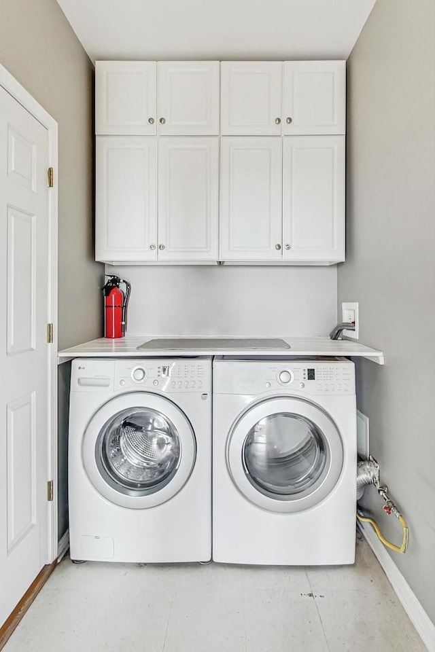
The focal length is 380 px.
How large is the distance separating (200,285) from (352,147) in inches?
45.8

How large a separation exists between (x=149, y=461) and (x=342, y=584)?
984 millimetres

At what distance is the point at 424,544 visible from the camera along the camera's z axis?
1.36 m

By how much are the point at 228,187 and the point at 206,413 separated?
48.6 inches

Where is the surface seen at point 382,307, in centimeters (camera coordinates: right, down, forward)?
(75, -8, 171)

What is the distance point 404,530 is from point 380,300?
0.95 meters

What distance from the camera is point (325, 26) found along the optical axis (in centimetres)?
186

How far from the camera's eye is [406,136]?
1463mm

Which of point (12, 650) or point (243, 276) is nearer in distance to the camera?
point (12, 650)

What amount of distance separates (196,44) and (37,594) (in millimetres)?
2701

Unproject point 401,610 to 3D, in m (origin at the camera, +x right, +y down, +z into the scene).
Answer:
(0.71, 1.11, 1.47)

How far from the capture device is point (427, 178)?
4.33 ft

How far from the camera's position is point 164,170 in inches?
82.6

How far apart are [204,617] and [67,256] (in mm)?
1668

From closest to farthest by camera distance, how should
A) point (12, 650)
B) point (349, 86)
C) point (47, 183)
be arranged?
point (12, 650) < point (47, 183) < point (349, 86)

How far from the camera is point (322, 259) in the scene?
2.11 m

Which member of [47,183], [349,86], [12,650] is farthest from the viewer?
[349,86]

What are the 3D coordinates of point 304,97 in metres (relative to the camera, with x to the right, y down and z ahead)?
(0.47, -1.25, 2.07)

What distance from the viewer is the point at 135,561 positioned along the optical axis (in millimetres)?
1702

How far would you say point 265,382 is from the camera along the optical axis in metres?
1.69

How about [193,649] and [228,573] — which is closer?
[193,649]

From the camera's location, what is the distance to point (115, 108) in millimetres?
2084
